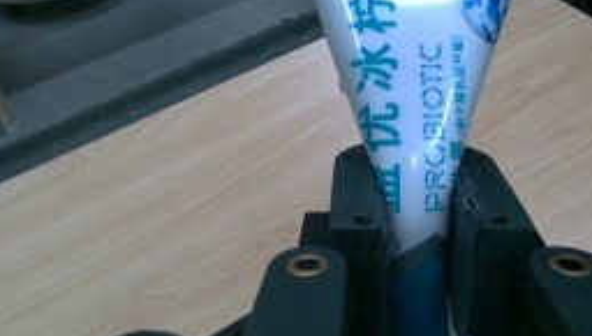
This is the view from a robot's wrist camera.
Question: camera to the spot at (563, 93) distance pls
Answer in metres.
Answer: About 0.427 metres from the camera.

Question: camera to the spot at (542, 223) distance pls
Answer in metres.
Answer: About 0.349 metres from the camera.

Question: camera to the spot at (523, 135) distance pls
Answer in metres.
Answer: About 0.404 metres from the camera.

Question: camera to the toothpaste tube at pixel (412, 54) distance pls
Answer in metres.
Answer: About 0.083 metres from the camera.

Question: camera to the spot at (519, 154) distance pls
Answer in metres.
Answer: About 0.393 metres from the camera.

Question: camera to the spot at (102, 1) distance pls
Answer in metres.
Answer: About 1.830 metres from the camera.

